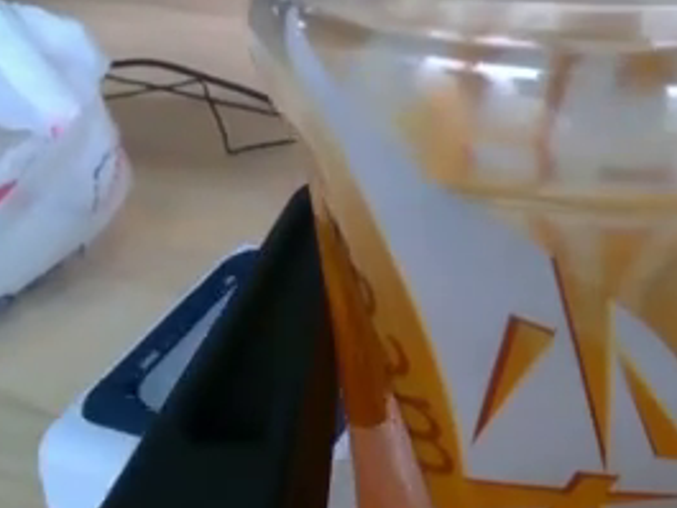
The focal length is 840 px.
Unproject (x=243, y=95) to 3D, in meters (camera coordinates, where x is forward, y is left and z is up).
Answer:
(0.682, 0.073, 0.126)

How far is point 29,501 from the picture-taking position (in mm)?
322

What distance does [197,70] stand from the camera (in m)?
0.72

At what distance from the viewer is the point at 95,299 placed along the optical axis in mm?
448

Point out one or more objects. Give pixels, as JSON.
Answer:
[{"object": "orange drink bottle", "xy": [601, 353]}]

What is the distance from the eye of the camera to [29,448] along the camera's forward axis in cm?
34.8

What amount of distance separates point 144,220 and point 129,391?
0.898ft

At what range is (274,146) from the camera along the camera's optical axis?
611 millimetres

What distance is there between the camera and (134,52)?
2.463 feet

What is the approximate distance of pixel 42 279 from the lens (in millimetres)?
479

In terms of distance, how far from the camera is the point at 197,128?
66.0 centimetres

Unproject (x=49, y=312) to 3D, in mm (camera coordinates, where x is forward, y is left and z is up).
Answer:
(445, 141, -29)
